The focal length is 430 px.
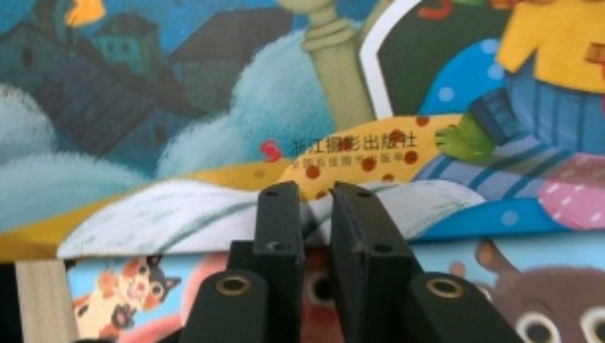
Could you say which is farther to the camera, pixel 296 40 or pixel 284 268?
pixel 296 40

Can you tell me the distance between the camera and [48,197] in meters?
0.125

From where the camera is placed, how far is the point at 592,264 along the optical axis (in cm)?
11.2

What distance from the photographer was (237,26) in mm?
126

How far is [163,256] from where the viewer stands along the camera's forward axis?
12.5cm

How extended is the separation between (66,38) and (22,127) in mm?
31

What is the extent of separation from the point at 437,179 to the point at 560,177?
0.031 meters

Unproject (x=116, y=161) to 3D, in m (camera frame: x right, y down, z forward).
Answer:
(-0.050, -0.003, 0.112)

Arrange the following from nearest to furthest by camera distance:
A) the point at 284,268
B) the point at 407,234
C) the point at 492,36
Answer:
the point at 284,268
the point at 407,234
the point at 492,36

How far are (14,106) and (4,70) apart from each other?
12mm

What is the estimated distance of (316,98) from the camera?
0.117 m

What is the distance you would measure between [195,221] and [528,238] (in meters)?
0.090

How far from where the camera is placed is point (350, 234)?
8.1cm

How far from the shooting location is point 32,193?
12.6cm

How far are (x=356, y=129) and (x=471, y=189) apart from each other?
35 mm

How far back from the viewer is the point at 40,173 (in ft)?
0.411

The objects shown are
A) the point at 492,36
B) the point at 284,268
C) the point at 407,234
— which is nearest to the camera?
the point at 284,268

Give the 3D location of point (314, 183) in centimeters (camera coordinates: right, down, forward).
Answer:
(0.3, 0.3, 11.6)

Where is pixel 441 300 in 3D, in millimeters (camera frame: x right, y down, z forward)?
(20, 19, 64)

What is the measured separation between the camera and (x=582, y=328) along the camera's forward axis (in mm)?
104

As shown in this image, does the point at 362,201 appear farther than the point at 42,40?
No

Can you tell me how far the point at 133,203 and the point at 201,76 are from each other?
0.043 metres

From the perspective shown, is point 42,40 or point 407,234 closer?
point 407,234
